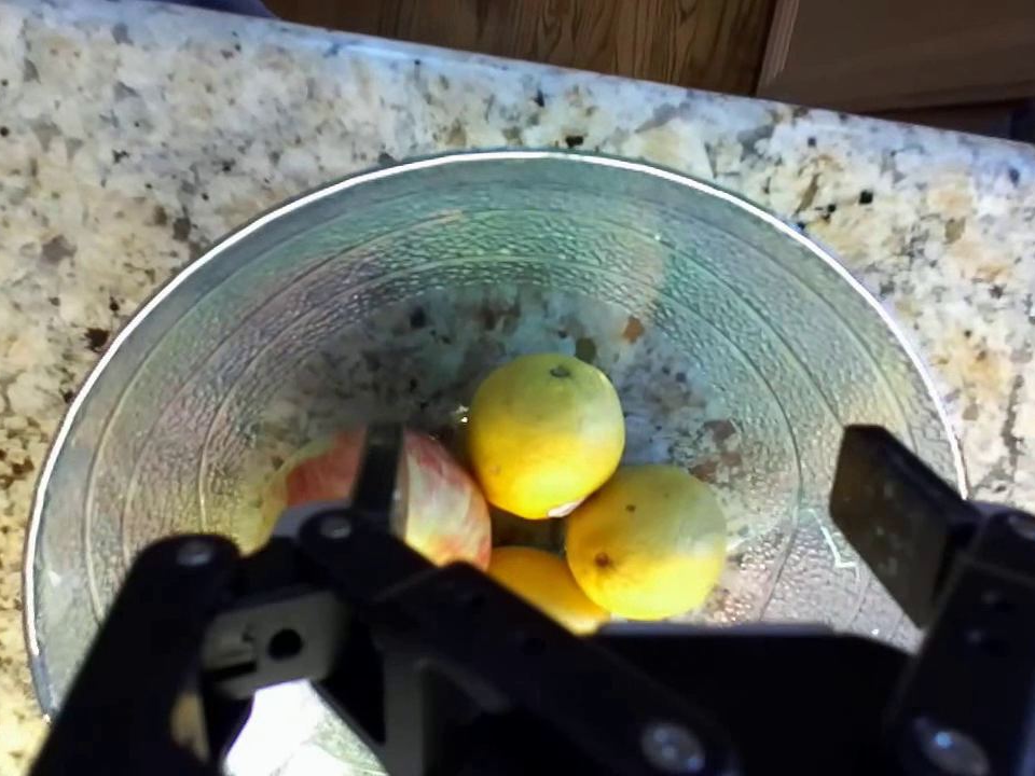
[request] Turn the image a quarter turn anticlockwise: which of the lemon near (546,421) or the orange-yellow fruit near (527,569) is then nearer the right-hand edge?
[reply] The orange-yellow fruit
[request] In a Cartesian frame with y pointing up over the image, would subtracting the y of the lemon from the y of the orange-yellow fruit near (527,569) give a negative or positive number?
[reply] Negative
